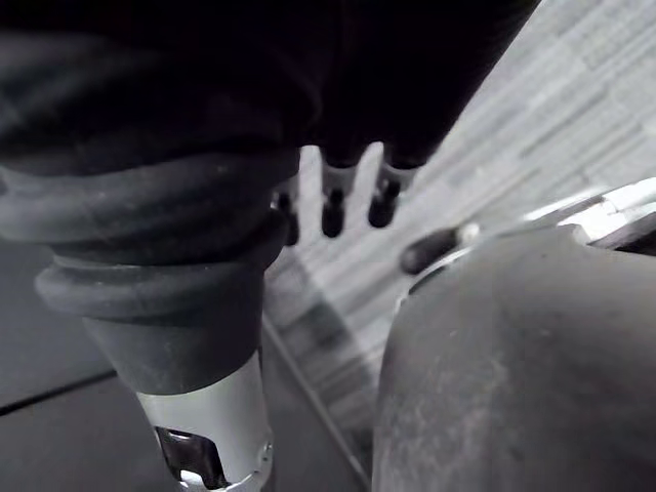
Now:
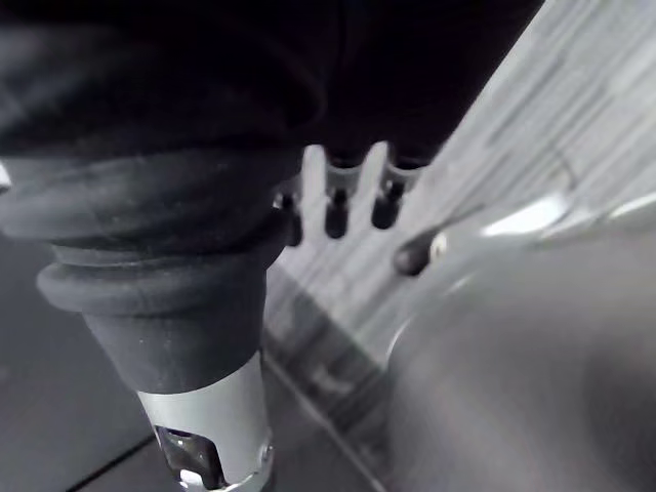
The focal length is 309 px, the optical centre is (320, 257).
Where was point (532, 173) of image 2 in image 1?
[557, 193]
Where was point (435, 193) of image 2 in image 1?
[458, 194]
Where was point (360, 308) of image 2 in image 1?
[358, 295]
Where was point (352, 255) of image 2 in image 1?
[361, 241]
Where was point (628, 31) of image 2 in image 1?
out of view
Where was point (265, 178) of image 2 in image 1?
on the gripper
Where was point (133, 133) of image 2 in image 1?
on the gripper
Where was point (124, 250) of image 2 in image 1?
on the gripper
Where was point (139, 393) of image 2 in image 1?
on the gripper
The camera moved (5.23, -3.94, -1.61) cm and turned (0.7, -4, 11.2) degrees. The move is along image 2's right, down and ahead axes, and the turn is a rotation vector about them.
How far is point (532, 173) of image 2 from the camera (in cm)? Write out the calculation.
In image 1: (557, 193)
Lens distortion: small
Without the rotation = (557, 193) rotated by (-0.7, 4, -11.2) degrees = (574, 144)
Disparity in x = 574 - 532 = 42 px
Pixels from centre = 574 - 320 = 254 px
Depth = (focal length * move right - pixels from centre * move ahead) / disparity = (309 * 5.23 - 254 * (-1.61)) / 42 = (1616.07 - (-408.94)) / 42 = 2025.01 / 42 = 48.2 cm
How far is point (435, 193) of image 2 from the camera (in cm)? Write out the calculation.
In image 1: (458, 194)
Lens distortion: small
Without the rotation = (458, 194) rotated by (-0.7, 4, -11.2) degrees = (469, 167)
Disparity in x = 469 - 435 = 34 px
Pixels from centre = 469 - 320 = 149 px
Depth = (focal length * move right - pixels from centre * move ahead) / disparity = (309 * 5.23 - 149 * (-1.61)) / 34 = (1616.07 - (-239.89)) / 34 = 1855.96 / 34 = 54.6 cm
